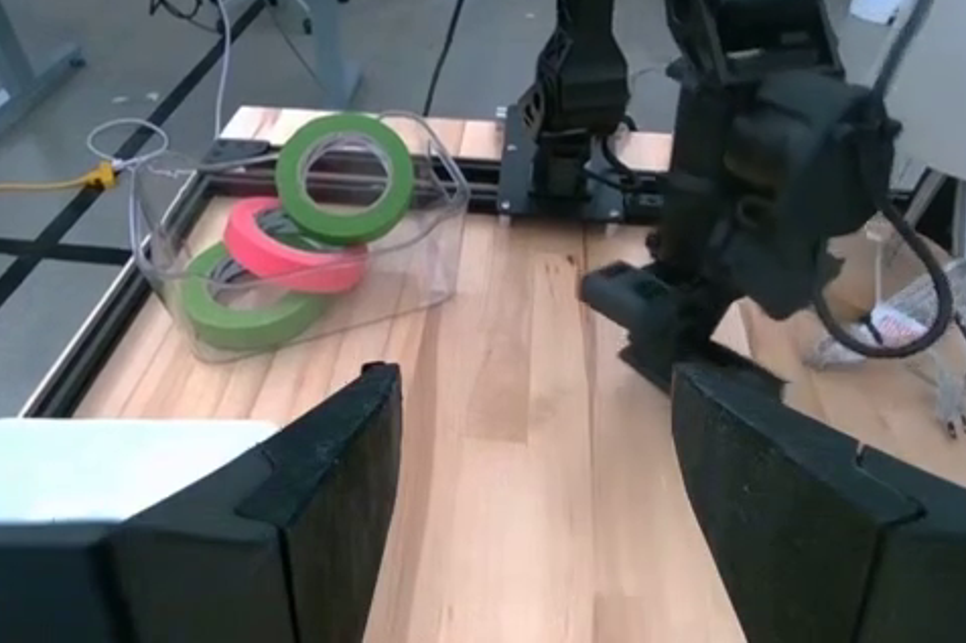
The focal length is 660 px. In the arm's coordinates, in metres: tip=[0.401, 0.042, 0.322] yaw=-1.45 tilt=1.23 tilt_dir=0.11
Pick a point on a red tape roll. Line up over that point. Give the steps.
Red tape roll: pixel (307, 266)
Where the gripper would land: below the image
Gap right in the image: about -0.146 m
Gap up in the image: about 0.344 m
Image right, in the arm's axes = (cos(yaw), sin(yaw)) = (cos(-1.45), sin(-1.45)) = (0.121, -0.993)
Image up, in the arm's axes = (-sin(yaw), cos(yaw)) = (0.993, 0.121)
Move = gap right * image right + gap up * image up = -0.146 * (0.121, -0.993) + 0.344 * (0.993, 0.121) = (0.324, 0.187) m
Goal = tip + move = (0.401, 0.042) + (0.324, 0.187) = (0.725, 0.229) m
Length of the move = sqrt(0.324^2 + 0.187^2) = 0.374 m
Lined up before the move (within 0.02 m)? 0.374 >= 0.02, so no
